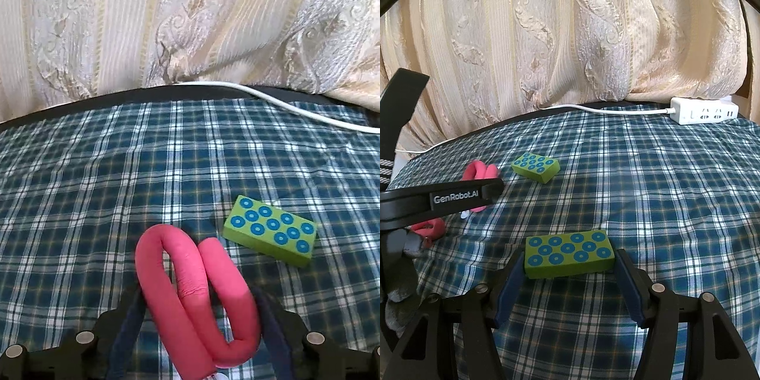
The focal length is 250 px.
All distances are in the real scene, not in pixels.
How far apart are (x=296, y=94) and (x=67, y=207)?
309mm

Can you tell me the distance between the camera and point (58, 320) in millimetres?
127

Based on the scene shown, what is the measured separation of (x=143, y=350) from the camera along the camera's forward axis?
11.6cm

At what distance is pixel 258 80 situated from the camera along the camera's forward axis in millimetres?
313

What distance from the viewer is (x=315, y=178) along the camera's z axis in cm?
20.5

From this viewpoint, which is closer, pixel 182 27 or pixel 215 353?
pixel 215 353

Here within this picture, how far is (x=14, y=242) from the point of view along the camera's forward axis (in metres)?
0.17

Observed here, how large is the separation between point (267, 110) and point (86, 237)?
0.25 meters

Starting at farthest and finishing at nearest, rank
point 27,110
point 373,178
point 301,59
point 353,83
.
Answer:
point 27,110 > point 353,83 > point 301,59 > point 373,178

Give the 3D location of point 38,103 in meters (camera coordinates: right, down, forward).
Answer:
(-0.233, -0.141, 0.325)

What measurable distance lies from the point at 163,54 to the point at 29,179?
0.21 metres

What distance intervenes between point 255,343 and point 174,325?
37 mm

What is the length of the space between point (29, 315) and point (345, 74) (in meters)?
0.40

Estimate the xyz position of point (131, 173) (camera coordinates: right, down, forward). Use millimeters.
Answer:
(-51, -15, 214)

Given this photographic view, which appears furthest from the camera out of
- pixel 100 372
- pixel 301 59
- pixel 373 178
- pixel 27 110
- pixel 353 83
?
pixel 27 110

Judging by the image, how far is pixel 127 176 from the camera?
211mm

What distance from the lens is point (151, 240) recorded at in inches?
4.65

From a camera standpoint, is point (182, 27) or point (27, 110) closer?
point (182, 27)

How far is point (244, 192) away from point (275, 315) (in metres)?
0.12

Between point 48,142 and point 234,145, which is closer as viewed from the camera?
point 234,145

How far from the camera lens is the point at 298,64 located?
262 mm

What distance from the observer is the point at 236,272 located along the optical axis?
0.11 meters

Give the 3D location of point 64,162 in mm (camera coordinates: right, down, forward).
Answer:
(-127, -31, 232)
